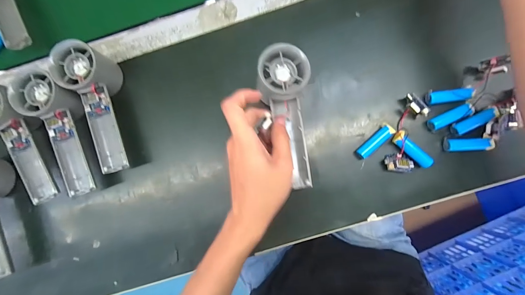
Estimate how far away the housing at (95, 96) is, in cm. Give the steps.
Endpoints: (61, 41), (128, 167)
Real size ≈ 18.2 cm
Size in the image = √((128 − 61)² + (167 − 41)²) = 143 px
Focal length ≈ 240 px
Depth = focal length × real size ÷ size in the image = 240 × 18.2 ÷ 143 = 30.5 cm
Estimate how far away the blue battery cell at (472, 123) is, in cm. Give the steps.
Endpoints: (451, 133), (498, 110)
Real size ≈ 6.3 cm
Size in the image = √((498 − 451)² + (133 − 110)²) = 52 px
Depth = focal length × real size ÷ size in the image = 240 × 6.3 ÷ 52 = 29.1 cm
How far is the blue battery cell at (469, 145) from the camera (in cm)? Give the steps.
Endpoints: (442, 145), (495, 144)
Real size ≈ 6.4 cm
Size in the image = √((495 − 442)² + (145 − 144)²) = 53 px
Depth = focal length × real size ÷ size in the image = 240 × 6.4 ÷ 53 = 29.0 cm
